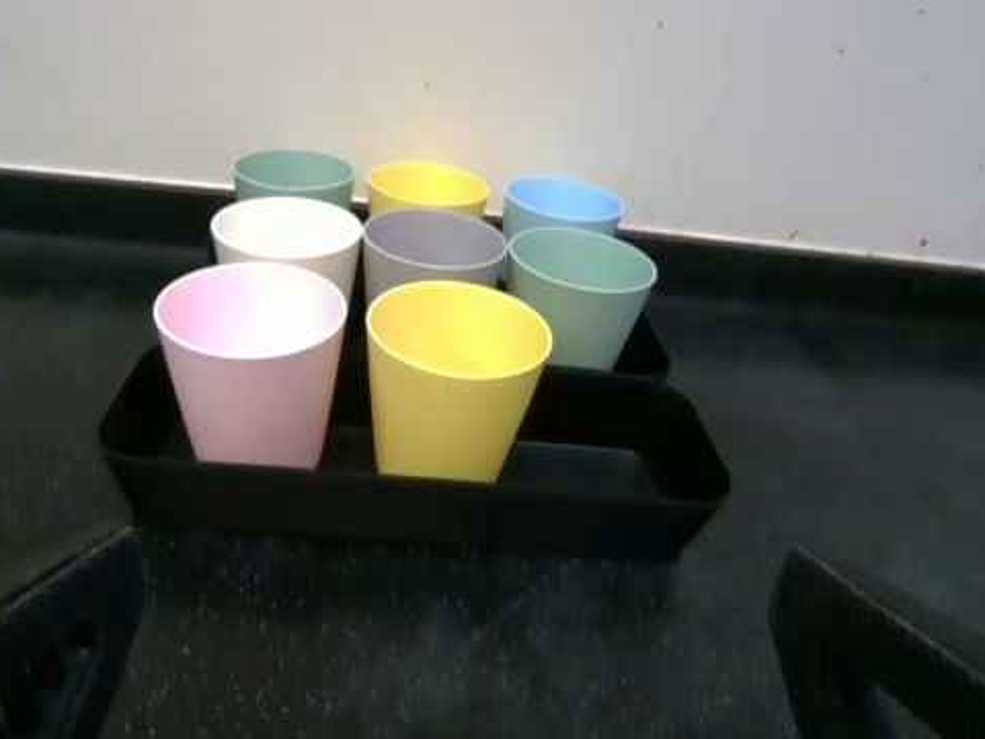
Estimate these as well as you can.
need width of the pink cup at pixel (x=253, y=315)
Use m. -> 0.064 metres
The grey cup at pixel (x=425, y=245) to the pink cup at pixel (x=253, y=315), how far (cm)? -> I get 11.5 centimetres.
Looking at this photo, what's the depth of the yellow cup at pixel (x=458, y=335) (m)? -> That's 0.311 metres.
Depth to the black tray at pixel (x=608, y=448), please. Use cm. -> The black tray at pixel (x=608, y=448) sits about 35.6 centimetres away.
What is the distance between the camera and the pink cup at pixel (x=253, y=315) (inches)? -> Somewhere near 11.8 inches.
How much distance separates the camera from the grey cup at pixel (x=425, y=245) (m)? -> Depth: 0.373 metres.
